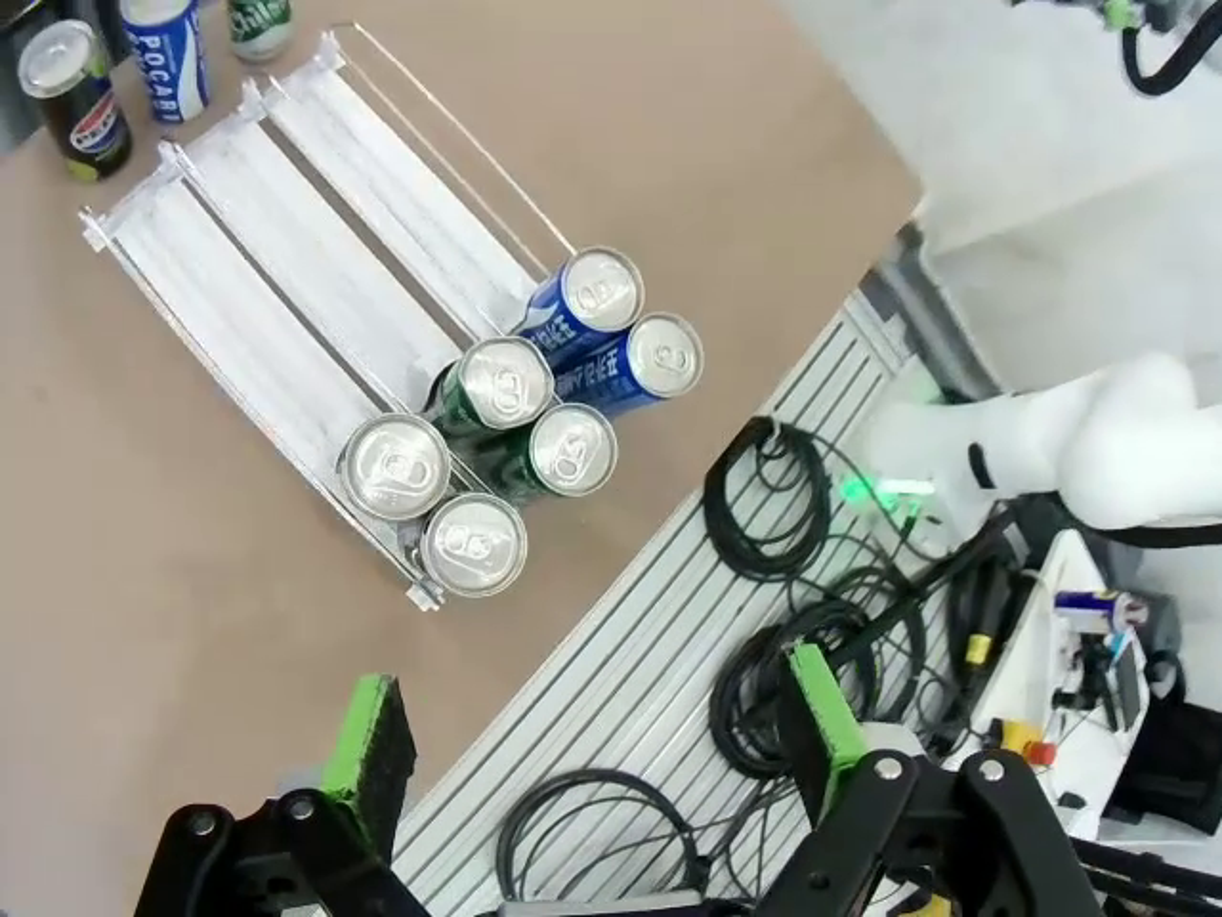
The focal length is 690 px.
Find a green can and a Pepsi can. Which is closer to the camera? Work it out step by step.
Green can: at (489, 392), depth ~ 35.8 cm
Pepsi can: at (652, 363), depth ~ 39.9 cm
Comparison: 35.8 < 39.9
Answer: green can
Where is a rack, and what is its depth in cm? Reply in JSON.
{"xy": [260, 224], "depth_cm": 43.4}
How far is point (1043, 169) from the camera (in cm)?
137.2
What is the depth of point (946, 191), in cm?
166.2
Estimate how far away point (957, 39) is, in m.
1.28
